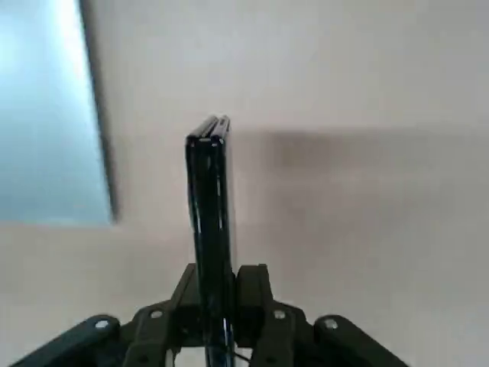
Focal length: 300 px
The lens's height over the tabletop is 24.2 centimetres.
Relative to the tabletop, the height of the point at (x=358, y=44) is 0.0 centimetres.
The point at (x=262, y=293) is 14.4 centimetres above the tabletop.
